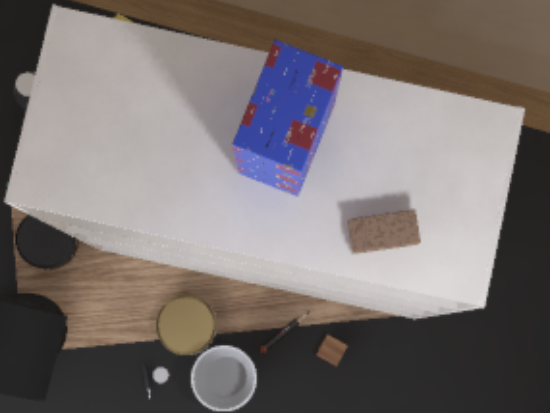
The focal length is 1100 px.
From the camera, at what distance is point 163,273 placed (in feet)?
5.230

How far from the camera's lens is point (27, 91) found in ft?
4.885

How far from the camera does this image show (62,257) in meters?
1.562

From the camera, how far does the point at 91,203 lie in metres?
1.051

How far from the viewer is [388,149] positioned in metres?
1.056

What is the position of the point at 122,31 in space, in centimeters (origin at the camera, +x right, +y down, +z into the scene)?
(-14.7, -16.7, 107.1)

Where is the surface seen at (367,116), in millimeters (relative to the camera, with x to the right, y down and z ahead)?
(89, -86, 1060)

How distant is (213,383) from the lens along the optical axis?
157.1 centimetres

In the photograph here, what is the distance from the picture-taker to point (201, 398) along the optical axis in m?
1.484

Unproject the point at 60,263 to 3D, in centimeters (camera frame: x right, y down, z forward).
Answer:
(-30.3, 8.1, 156.5)

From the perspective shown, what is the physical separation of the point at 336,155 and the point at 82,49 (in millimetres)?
265

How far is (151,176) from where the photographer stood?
3.458 ft

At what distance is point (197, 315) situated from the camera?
61.08 inches
